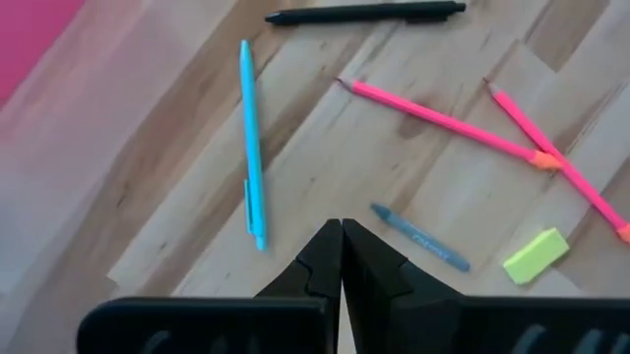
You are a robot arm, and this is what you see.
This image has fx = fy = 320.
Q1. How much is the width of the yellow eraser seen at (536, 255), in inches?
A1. 0.9in

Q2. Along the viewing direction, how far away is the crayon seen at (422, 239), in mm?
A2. 236mm

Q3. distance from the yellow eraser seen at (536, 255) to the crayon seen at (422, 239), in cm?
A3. 9.4cm

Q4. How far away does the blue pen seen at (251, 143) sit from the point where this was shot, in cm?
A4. 22.4cm

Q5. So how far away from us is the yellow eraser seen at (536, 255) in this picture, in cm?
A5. 24.5cm

